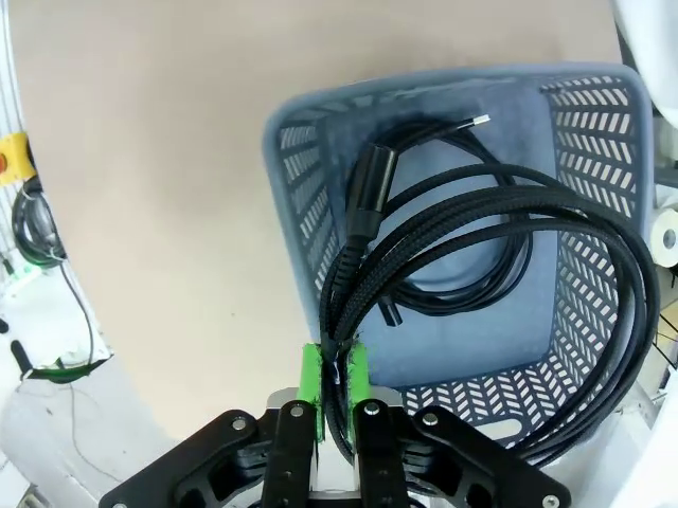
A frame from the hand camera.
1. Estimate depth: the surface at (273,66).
~27.6 centimeters
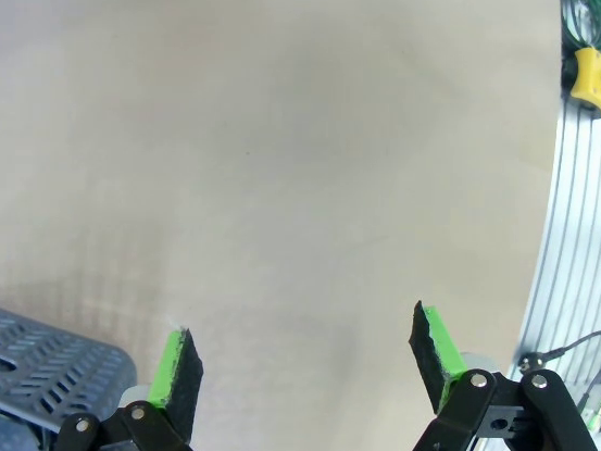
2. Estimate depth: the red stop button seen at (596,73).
~39.2 centimeters
